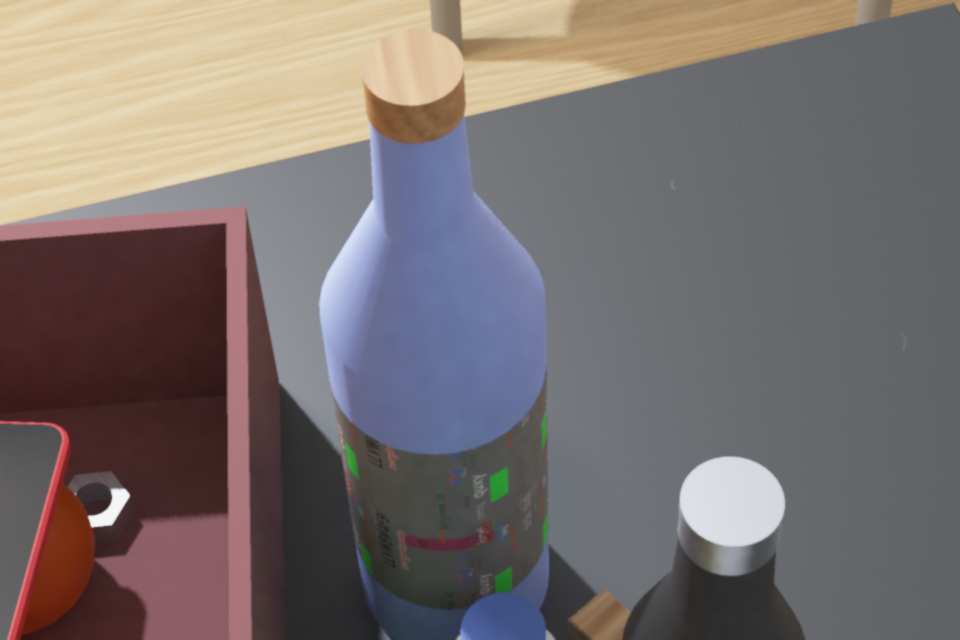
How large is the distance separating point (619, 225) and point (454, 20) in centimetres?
99.1

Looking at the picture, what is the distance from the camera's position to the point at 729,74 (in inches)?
40.24

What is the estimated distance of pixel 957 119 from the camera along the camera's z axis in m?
1.00

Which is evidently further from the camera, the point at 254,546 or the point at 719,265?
the point at 719,265

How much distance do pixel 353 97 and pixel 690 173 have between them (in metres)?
0.99

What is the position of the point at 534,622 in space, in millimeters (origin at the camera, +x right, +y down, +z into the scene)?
(19, 106, 749)

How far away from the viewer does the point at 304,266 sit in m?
0.96

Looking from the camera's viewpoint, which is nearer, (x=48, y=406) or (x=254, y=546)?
(x=254, y=546)

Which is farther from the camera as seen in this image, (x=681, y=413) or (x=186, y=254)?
(x=681, y=413)

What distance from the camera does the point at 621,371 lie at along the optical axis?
92.2 centimetres

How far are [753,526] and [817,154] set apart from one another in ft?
1.35

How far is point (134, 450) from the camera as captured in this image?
0.90 m

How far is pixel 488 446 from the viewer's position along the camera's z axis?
72.7cm

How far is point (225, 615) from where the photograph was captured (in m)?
0.85

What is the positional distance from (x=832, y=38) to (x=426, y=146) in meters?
0.45

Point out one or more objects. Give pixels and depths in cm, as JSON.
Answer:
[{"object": "bottle", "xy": [436, 363], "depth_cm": 68.8}]

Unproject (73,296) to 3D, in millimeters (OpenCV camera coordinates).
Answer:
(-163, -9, 853)

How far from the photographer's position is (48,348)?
0.88 m
